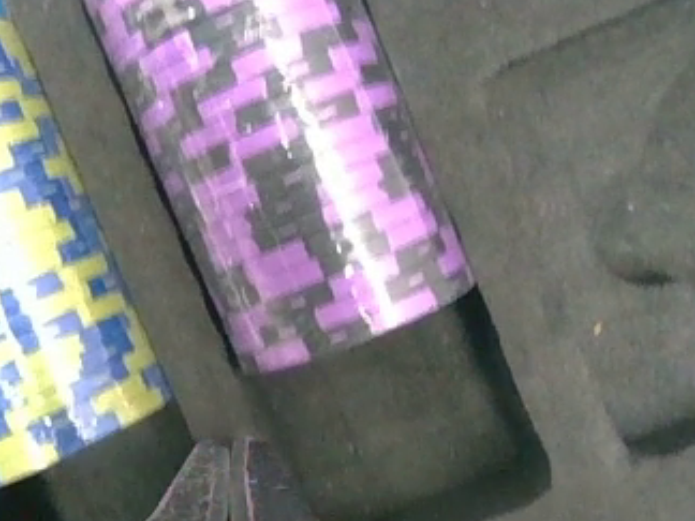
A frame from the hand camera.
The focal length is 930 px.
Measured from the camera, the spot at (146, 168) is 147 mm away.
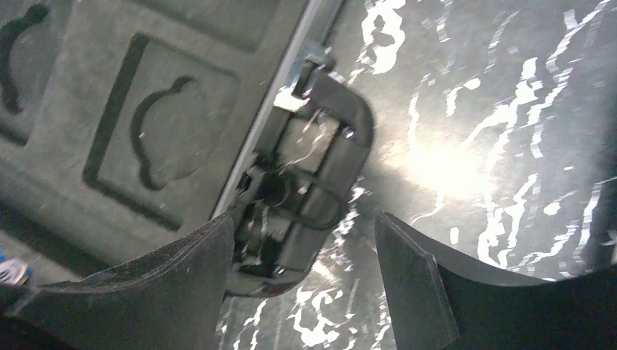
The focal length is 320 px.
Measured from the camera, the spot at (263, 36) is 160 mm away.
